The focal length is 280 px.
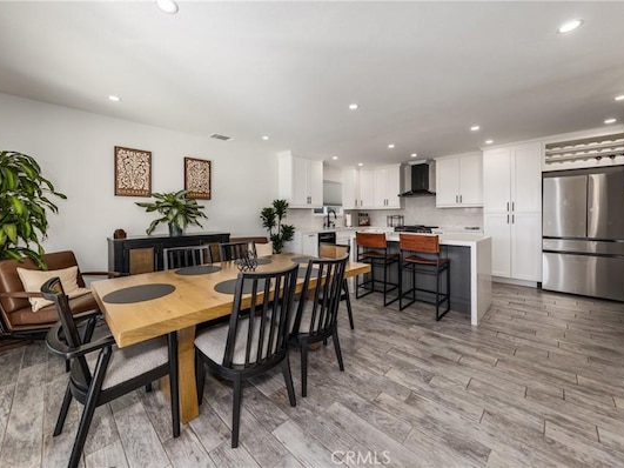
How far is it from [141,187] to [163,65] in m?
1.94

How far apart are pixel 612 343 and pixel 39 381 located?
4.93 m

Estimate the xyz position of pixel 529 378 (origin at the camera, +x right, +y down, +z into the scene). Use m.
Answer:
(1.61, 1.08, 2.21)

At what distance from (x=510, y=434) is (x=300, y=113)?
11.0 feet

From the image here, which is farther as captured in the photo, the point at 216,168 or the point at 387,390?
the point at 216,168

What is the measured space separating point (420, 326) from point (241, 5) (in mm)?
3237

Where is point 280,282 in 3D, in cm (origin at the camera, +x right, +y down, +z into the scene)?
(-19, 27, 155)

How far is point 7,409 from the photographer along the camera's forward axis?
163 cm

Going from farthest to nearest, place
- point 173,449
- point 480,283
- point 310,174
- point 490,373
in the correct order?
point 310,174
point 480,283
point 490,373
point 173,449

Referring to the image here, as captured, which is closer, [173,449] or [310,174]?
[173,449]

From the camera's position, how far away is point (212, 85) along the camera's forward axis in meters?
2.59

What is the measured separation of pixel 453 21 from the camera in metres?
1.85

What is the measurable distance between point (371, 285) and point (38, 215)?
4.16m

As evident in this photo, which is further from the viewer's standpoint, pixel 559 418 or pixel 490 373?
pixel 490 373

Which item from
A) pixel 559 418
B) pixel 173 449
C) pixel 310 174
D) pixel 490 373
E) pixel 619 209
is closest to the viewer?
pixel 173 449

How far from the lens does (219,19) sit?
67.7 inches

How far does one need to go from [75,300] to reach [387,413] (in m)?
2.62

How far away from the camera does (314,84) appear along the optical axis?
2.63 meters

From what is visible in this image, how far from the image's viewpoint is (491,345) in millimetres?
2748

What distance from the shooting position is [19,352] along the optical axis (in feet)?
7.65

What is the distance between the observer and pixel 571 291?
4.45m

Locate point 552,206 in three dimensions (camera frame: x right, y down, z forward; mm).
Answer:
(3676, -426, 4578)

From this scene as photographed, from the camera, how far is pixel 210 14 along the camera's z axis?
1.68m
